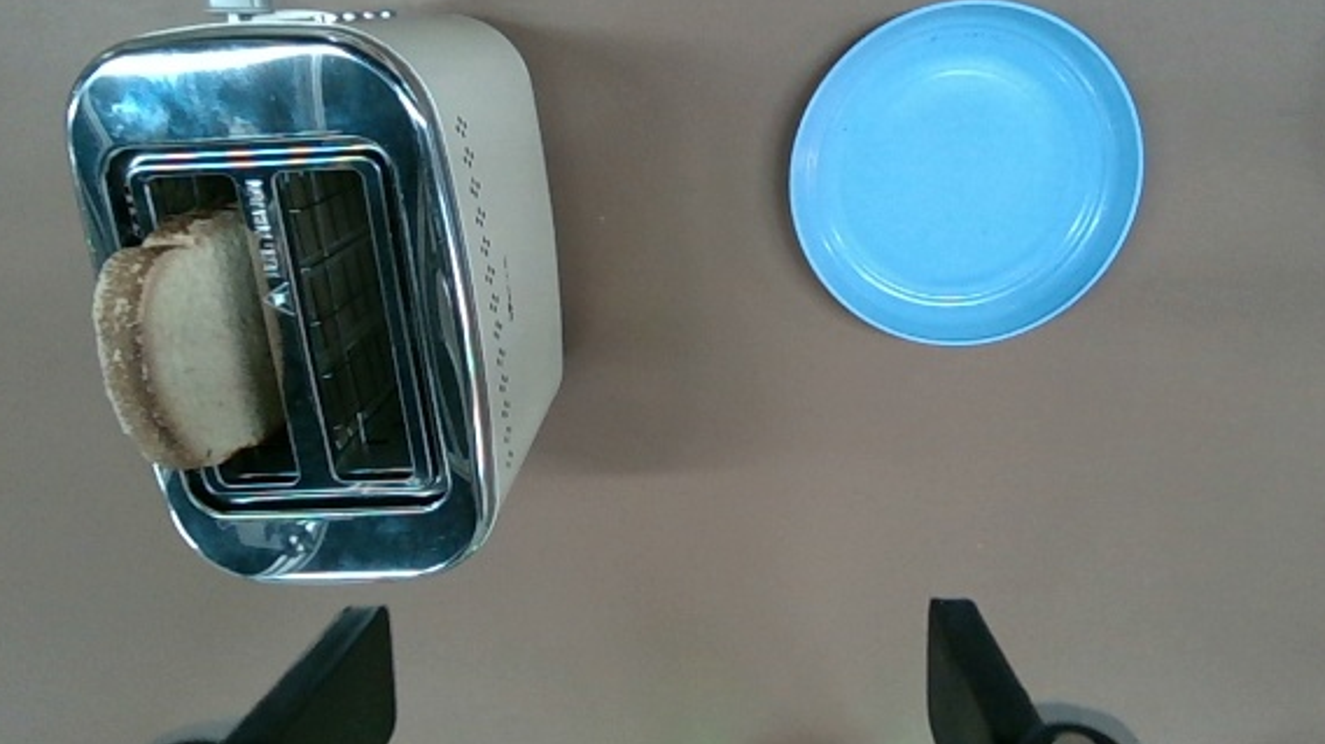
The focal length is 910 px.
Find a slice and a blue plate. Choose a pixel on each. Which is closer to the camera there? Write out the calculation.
Slice: at (180, 320), depth ≈ 34.7 cm
Blue plate: at (966, 150), depth ≈ 52.1 cm
Compare the depths: 34.7 < 52.1
Closer: slice
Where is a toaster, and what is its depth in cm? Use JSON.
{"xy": [372, 138], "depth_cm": 34.8}
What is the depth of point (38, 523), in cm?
61.8
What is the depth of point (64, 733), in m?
0.68
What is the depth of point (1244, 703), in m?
0.65
